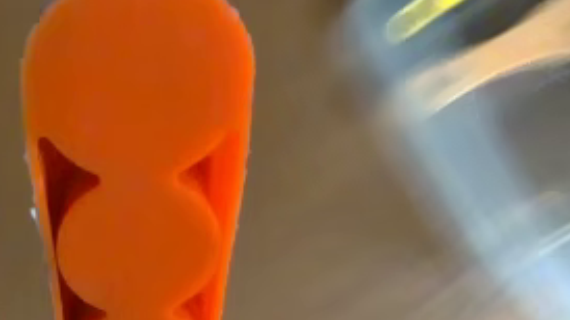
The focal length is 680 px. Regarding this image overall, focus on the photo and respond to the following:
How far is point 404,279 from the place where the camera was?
37.6cm

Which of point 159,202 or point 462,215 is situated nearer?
point 159,202

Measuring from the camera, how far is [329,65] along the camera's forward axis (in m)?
0.366

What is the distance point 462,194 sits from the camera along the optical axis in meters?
0.381

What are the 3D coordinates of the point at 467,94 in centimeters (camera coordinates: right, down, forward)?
(9.2, -3.4, 38.1)

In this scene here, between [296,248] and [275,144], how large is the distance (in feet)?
0.183

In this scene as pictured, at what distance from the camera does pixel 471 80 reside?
1.250ft

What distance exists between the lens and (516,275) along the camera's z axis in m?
0.389

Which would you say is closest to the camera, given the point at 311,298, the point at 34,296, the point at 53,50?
the point at 53,50

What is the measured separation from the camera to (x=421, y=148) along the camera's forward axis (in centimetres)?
37.5

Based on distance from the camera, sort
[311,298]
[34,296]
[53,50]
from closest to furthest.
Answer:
[53,50], [34,296], [311,298]

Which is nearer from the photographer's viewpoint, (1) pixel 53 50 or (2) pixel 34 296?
(1) pixel 53 50

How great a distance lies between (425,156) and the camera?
376mm

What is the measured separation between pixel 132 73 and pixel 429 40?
33.9cm

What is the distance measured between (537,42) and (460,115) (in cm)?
5.5

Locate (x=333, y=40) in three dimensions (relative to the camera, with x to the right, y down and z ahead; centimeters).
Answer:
(2.3, -6.2, 36.6)

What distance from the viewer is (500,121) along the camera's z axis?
15.16 inches

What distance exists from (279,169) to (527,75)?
0.139 m

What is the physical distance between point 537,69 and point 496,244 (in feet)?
0.309

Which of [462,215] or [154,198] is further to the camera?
[462,215]

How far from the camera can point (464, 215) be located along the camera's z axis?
0.382m

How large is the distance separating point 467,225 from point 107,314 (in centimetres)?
33.9

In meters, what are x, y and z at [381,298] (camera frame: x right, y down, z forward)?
(0.049, 0.073, 0.373)
